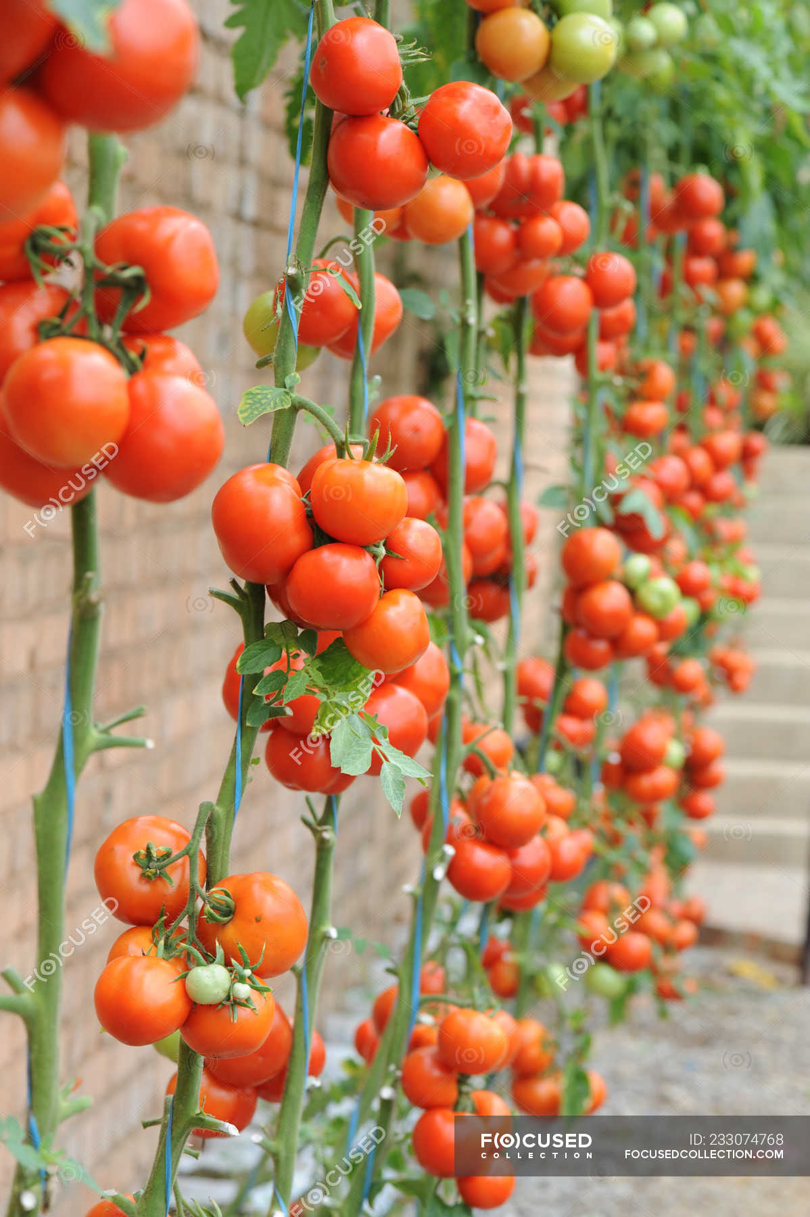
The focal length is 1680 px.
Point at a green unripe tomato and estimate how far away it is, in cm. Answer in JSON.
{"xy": [269, 331], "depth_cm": 114.6}
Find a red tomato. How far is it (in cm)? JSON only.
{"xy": [167, 438], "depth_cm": 79.7}
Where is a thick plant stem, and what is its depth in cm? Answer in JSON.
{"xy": [514, 515], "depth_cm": 160.1}
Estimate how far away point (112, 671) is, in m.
1.864
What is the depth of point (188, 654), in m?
2.123
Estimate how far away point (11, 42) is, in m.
0.687
